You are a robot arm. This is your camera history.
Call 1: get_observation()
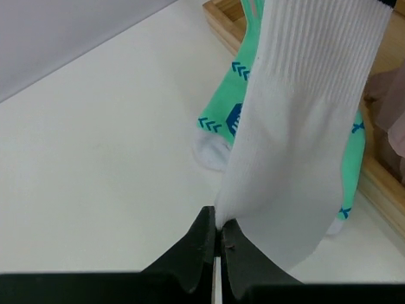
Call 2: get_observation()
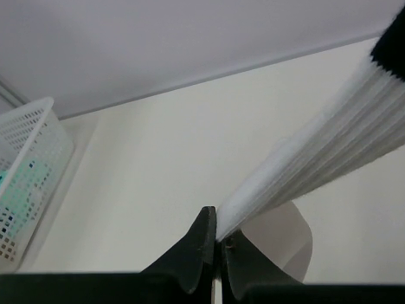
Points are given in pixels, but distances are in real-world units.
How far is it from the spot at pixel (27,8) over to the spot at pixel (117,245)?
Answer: approx. 46.5 cm
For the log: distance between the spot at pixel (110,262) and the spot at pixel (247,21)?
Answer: approx. 43.0 cm
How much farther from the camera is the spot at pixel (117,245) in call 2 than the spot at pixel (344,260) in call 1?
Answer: 14.9 cm
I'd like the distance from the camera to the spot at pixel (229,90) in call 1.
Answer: approx. 41.4 cm
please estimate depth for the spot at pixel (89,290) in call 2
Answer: approx. 3.3 cm
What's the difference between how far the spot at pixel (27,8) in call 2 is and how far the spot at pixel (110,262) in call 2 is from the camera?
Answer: approx. 16.6 cm
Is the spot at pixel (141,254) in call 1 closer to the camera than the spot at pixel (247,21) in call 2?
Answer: yes
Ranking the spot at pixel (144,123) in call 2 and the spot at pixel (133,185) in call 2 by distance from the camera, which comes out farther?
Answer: the spot at pixel (144,123) in call 2
